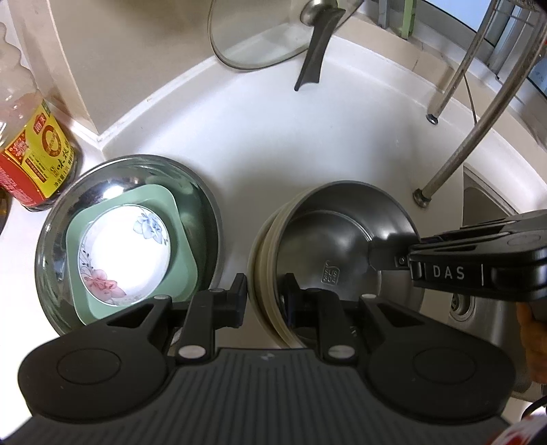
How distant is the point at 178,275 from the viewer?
0.223m

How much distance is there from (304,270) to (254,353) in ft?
0.385

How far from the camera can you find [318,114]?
36.9 centimetres

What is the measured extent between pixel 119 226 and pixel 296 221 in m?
0.184

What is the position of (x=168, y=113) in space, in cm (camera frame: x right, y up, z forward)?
(-13.3, 13.9, 30.3)

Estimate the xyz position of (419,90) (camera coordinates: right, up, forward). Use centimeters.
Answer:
(31.7, 26.6, 41.6)

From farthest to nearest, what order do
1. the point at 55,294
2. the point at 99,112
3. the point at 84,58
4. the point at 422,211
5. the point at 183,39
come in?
the point at 422,211 → the point at 183,39 → the point at 99,112 → the point at 55,294 → the point at 84,58

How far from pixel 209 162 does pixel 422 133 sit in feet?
1.238

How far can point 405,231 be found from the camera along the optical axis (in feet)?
0.519

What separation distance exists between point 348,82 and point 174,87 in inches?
12.92

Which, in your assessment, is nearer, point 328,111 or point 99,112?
point 99,112

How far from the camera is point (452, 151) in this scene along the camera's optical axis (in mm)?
382

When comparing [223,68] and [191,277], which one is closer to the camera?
[191,277]

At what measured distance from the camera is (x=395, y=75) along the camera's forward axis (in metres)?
0.422

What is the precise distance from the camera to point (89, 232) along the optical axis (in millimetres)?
217

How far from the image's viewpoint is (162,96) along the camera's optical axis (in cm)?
27.9

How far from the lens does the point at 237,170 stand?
30.1cm

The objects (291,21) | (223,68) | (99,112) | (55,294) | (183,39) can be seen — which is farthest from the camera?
(291,21)

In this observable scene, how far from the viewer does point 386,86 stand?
0.447 meters

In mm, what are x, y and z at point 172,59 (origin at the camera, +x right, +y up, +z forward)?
(-122, 203, 266)

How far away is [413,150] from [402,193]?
107 mm

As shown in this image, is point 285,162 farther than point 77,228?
Yes

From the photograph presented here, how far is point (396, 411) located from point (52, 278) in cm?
29.0
